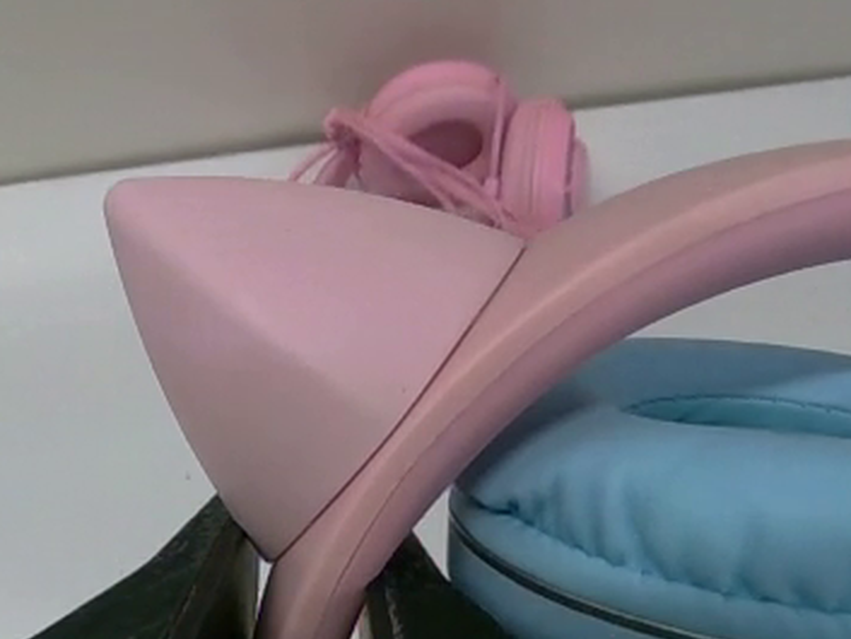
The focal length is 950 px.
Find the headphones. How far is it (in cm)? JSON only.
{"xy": [444, 138], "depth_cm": 58.4}
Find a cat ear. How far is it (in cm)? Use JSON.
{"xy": [300, 312], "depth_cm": 10.3}
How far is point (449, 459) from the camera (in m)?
0.10
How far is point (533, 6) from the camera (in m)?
0.59
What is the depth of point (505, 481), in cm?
10.9
